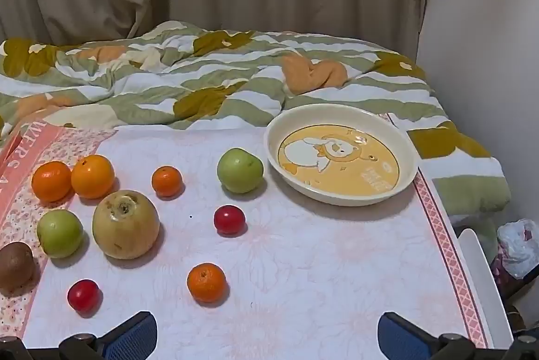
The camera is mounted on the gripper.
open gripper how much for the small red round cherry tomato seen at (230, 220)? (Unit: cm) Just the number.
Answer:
3.4
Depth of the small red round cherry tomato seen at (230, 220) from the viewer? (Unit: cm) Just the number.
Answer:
36.3
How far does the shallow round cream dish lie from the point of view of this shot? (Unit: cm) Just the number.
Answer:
45.5
